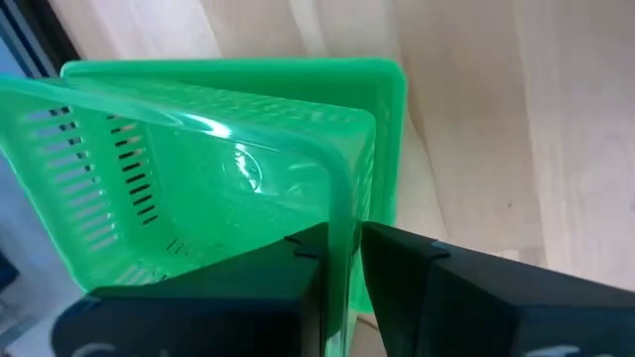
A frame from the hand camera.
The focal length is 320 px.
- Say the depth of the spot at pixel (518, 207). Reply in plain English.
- In this image, the depth of the spot at pixel (518, 207) is roughly 181mm.
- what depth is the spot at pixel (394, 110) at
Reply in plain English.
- The distance between the lens and the spot at pixel (394, 110) is 163mm.
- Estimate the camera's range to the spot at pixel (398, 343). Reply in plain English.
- From where the picture was taken, the spot at pixel (398, 343) is about 71mm away.
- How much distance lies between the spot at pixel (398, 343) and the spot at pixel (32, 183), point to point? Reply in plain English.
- Between the spot at pixel (398, 343) and the spot at pixel (32, 183), the distance is 168mm.
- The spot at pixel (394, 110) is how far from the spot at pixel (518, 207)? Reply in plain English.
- The estimated distance from the spot at pixel (394, 110) to the spot at pixel (518, 207) is 93mm.
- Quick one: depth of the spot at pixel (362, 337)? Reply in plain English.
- The spot at pixel (362, 337) is at a depth of 218mm.
